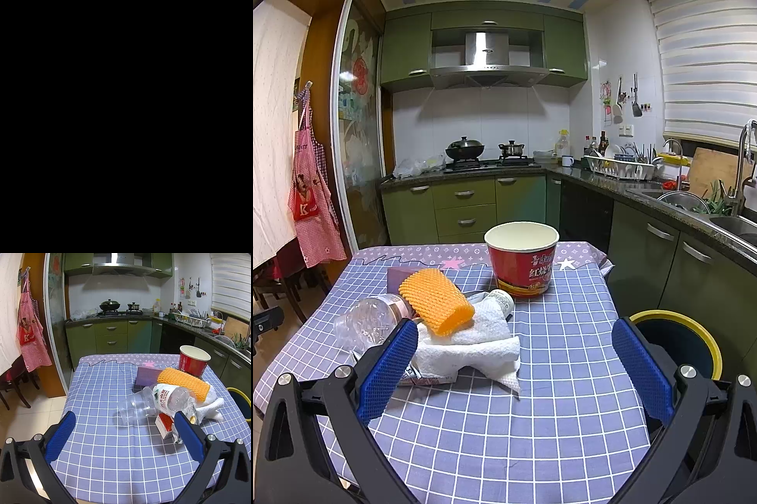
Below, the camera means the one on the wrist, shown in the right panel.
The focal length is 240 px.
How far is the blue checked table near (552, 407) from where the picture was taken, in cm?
around 23.8 centimetres

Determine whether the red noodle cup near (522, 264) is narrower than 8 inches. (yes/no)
yes

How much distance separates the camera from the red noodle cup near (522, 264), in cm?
around 39.2 centimetres

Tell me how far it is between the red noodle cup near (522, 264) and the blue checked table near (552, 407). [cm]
around 22.7 centimetres

